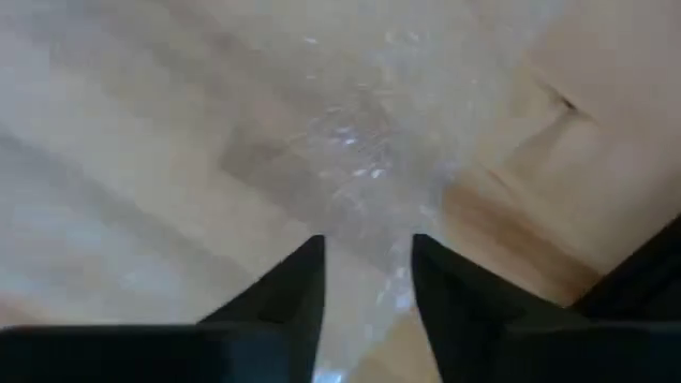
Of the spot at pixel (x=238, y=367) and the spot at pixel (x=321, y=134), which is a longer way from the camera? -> the spot at pixel (x=321, y=134)
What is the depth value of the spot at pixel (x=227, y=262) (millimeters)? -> around 201mm
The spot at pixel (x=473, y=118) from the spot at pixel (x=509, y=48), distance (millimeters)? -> around 34mm
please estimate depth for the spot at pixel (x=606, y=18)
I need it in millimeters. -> around 155mm
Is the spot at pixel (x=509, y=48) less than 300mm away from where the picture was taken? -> yes
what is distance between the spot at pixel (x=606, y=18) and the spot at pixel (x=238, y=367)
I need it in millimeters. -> around 200mm
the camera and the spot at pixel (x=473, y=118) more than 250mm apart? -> no
